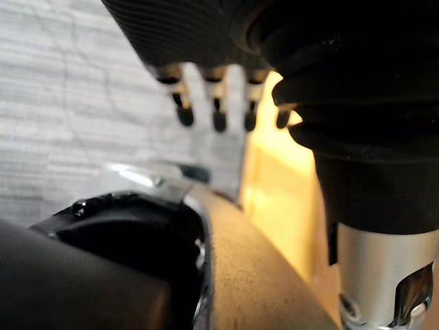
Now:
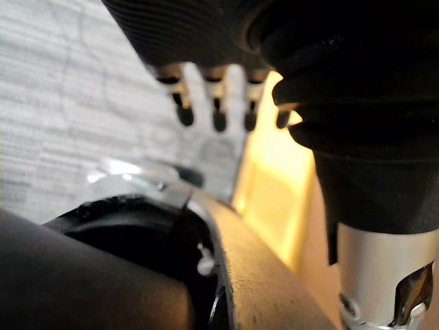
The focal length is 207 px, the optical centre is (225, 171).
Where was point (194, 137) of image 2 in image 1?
[195, 133]
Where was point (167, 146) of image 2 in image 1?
[169, 146]
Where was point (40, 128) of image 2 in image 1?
[45, 142]
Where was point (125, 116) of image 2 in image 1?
[124, 120]
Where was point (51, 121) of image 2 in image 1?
[54, 134]
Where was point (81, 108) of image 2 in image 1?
[81, 117]
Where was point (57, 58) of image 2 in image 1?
[52, 70]
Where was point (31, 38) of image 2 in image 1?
[24, 55]
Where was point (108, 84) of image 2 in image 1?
[104, 90]
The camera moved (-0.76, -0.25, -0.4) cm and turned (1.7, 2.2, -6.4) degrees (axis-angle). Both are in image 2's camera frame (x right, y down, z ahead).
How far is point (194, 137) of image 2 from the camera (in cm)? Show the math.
Same point in image 1: (195, 133)
Lens distortion: small
Without the rotation = (195, 133) rotated by (-1.7, -2.2, 6.4) degrees = (191, 136)
Disparity in x = 191 − 194 = -3 px, too small to triangulate
Depth ≈ 60.7 cm
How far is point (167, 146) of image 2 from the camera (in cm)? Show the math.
Same point in image 1: (169, 146)
Lens distortion: small
Without the rotation = (169, 146) rotated by (-1.7, -2.2, 6.4) degrees = (163, 145)
Disparity in x = 163 − 167 = -4 px, too small to triangulate
Depth ≈ 58.5 cm
